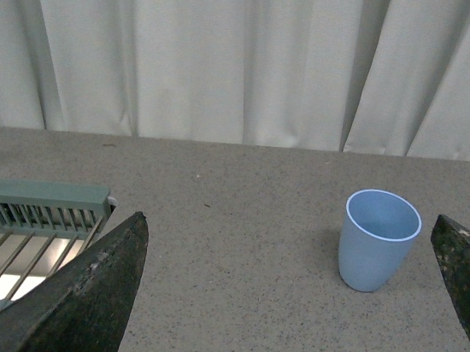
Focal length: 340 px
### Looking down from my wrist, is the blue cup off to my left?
No.

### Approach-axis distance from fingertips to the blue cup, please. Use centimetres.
24.3 cm.

